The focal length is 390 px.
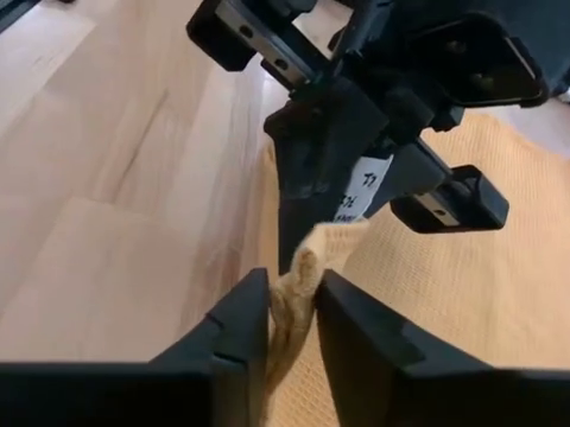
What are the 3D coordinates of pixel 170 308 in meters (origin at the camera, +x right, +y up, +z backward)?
(-0.053, -0.044, -0.173)

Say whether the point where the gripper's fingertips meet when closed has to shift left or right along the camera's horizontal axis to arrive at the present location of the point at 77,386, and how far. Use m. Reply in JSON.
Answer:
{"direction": "left", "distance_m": 0.022}

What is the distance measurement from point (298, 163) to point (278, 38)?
51 mm

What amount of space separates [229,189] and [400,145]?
0.109 m

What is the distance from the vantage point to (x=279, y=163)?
167 millimetres

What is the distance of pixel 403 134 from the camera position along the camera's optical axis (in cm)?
16.3

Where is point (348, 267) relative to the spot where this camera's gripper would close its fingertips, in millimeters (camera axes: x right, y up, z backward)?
(34, -13, -124)

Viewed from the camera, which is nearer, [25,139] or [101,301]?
[101,301]

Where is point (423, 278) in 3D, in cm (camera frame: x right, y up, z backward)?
(8.8, -4.2, -25.4)

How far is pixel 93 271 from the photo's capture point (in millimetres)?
169

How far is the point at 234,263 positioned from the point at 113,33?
8.40 inches

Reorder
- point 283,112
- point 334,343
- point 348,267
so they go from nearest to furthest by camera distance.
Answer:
point 334,343, point 283,112, point 348,267

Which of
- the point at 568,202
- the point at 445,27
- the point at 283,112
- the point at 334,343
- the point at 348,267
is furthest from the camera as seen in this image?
the point at 568,202

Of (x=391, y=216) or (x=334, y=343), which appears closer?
(x=334, y=343)

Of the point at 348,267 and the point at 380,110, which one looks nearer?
the point at 380,110

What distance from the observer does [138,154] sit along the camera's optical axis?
0.730ft

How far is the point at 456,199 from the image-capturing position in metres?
0.204

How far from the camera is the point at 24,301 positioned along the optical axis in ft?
0.491

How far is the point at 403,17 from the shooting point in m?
0.154

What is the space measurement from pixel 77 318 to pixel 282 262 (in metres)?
0.089

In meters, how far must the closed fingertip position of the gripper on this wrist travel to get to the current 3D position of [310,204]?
0.044

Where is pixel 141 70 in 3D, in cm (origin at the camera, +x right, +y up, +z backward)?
(-10.4, 10.3, -27.2)

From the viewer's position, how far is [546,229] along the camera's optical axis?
0.358 m

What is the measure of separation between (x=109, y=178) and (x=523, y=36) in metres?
0.192

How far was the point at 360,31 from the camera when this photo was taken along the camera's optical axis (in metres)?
0.159

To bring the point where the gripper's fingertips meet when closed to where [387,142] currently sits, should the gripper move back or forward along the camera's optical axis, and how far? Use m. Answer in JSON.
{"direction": "forward", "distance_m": 0.053}

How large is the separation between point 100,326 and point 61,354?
17 mm
